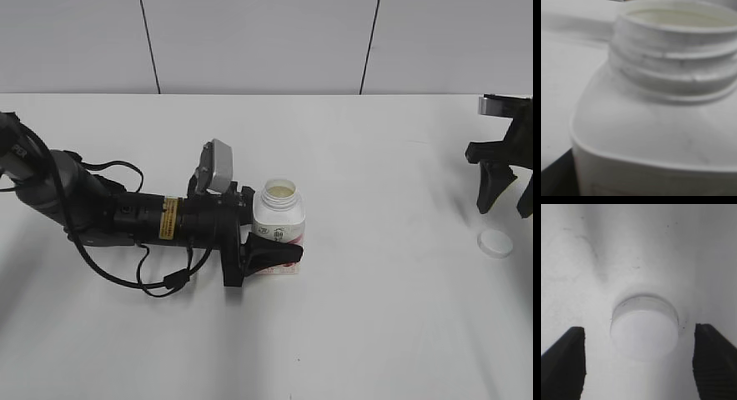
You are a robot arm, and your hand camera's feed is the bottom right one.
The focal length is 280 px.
Looking down the gripper's axis, how far ahead of the tips is the cap at <644, 327> (inches)? Answer in a sentence. Answer: Moving straight along its axis, the tool tip reaches the level of the cap at <644, 327> after 1.3 inches.
